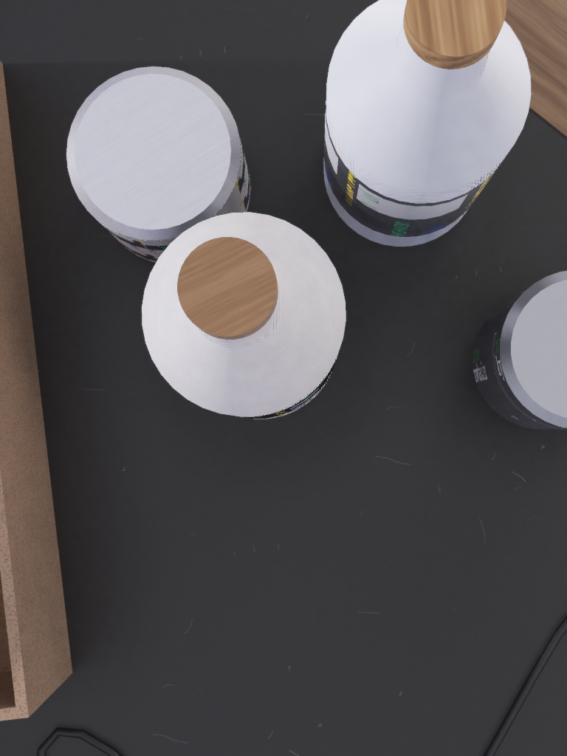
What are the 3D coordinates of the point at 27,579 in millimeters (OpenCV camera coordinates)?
(-110, 87, 691)

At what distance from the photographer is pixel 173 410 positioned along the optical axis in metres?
0.780

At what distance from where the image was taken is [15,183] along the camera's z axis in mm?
784

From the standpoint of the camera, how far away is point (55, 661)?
733mm

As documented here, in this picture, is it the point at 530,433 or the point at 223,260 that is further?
the point at 530,433

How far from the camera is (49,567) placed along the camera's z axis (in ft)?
2.459

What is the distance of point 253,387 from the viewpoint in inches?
22.51

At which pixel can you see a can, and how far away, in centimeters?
(156, 157), 67.4 centimeters

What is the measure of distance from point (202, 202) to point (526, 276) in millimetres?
187

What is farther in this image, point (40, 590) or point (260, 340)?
point (40, 590)

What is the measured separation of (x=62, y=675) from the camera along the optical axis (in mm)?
748

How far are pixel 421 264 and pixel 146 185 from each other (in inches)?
6.56

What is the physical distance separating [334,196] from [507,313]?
0.122 m

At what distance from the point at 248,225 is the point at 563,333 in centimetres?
15.3

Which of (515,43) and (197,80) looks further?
(197,80)

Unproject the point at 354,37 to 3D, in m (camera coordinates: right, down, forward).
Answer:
(0.026, -0.124, 0.584)

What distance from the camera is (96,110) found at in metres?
0.675

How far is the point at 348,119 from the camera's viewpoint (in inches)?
23.04
